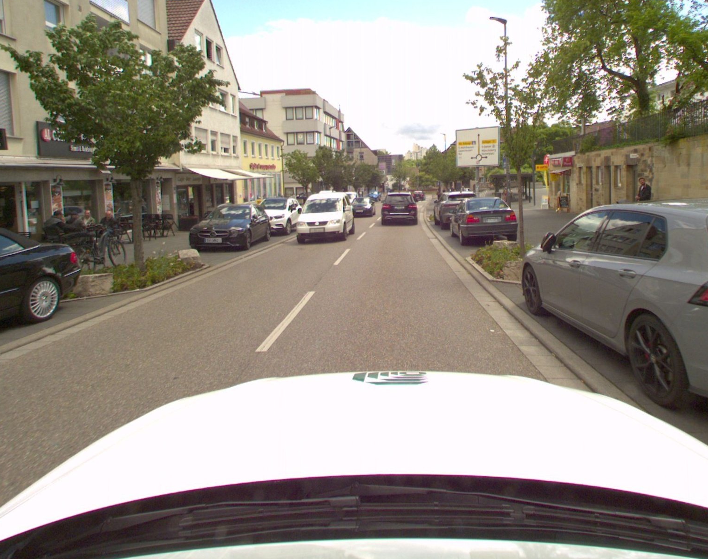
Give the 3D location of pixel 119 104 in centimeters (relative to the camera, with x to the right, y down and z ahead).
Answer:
(-510, -378, 967)

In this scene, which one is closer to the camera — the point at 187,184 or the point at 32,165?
the point at 32,165

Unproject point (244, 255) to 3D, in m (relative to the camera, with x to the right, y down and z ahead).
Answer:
(-3.19, -0.75, 13.58)

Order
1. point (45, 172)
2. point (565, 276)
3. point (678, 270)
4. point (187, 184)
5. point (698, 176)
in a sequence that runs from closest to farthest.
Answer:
point (678, 270), point (565, 276), point (698, 176), point (45, 172), point (187, 184)

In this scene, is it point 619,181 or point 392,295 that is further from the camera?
point 619,181

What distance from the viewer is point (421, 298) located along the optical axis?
23.3ft

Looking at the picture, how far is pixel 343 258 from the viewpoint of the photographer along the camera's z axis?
38.0ft

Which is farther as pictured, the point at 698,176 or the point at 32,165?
the point at 32,165

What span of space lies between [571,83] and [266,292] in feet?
22.5

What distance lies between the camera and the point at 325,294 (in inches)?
298

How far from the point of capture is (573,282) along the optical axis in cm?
444

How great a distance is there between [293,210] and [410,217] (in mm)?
5913

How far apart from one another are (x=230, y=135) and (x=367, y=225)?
465 inches

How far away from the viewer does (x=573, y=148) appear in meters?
24.3

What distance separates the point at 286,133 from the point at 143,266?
57.7 meters

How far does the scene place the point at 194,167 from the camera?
23.0 m

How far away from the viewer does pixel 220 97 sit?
9.89 m

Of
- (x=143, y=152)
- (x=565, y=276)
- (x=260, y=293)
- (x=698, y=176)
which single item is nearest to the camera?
(x=565, y=276)

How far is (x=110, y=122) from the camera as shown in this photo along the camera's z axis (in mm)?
9654

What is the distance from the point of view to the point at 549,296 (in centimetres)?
522

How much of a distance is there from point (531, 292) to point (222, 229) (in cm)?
1074

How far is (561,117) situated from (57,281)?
78.8 ft

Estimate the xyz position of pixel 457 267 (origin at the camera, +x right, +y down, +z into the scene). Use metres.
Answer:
(2.29, -0.28, 9.96)
